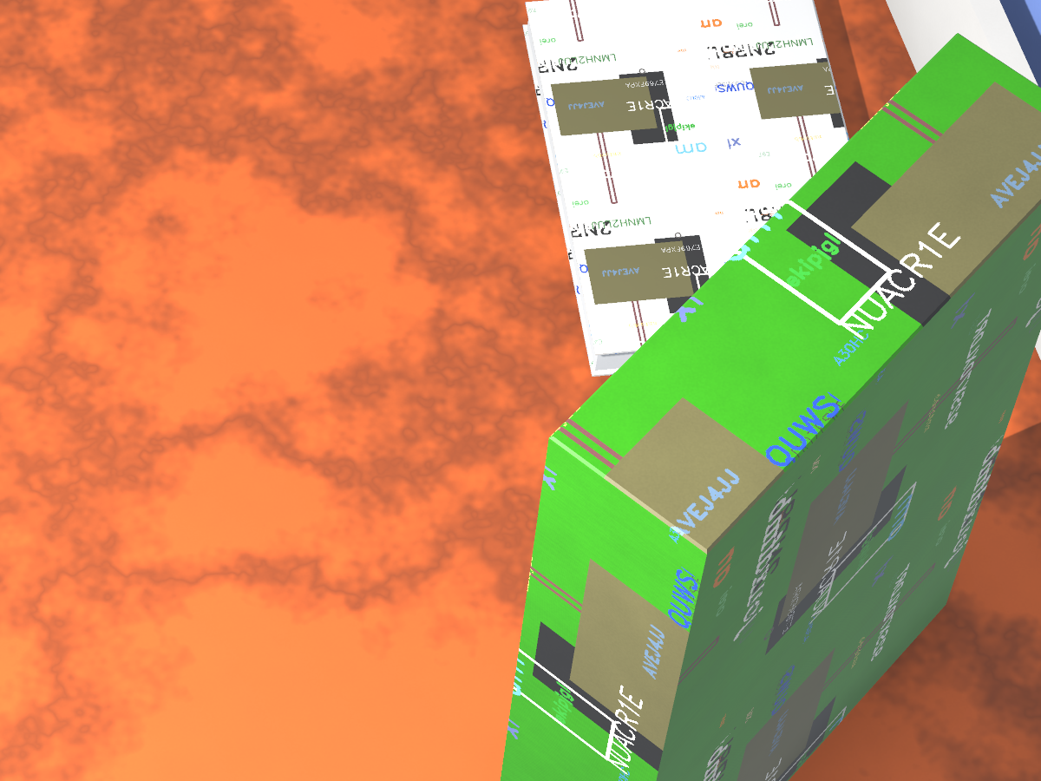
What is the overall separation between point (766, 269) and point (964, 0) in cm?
37.7

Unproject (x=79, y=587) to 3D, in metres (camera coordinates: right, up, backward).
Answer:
(-0.160, -0.071, -1.269)

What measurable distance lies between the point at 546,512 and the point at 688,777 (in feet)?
0.46

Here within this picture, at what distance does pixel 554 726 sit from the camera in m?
1.10

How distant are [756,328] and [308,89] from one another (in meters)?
0.44

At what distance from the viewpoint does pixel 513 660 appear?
126.5cm

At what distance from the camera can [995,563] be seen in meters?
1.30

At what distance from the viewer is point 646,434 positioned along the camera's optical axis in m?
0.98

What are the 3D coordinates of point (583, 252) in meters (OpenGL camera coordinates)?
(0.024, 0.053, -1.347)

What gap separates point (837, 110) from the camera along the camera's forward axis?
1.39 meters

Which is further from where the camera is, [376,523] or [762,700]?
[376,523]

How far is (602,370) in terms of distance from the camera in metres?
1.33

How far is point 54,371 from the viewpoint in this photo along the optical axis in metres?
1.32

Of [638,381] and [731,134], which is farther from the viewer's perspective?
[731,134]

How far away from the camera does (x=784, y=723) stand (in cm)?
118.0

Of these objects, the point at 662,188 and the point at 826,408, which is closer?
the point at 826,408

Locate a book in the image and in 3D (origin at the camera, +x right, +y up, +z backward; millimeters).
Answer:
(673,143), at (60, 97, -1378)

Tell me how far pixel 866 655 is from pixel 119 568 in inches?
10.74
